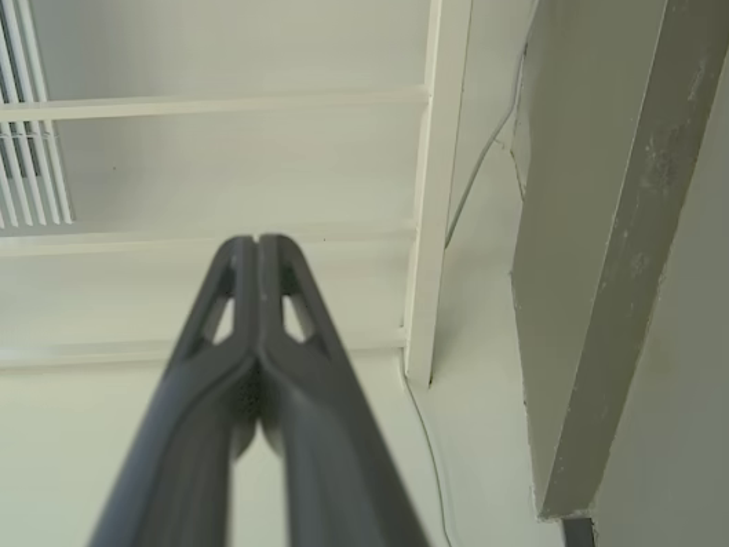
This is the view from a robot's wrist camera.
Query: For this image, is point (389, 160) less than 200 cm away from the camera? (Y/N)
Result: Y
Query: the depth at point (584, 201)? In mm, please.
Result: 878 mm
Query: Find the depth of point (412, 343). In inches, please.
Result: 41.3 in
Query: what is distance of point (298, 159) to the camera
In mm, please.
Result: 1118 mm
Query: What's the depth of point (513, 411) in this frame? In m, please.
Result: 1.114 m
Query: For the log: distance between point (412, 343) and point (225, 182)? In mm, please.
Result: 397 mm
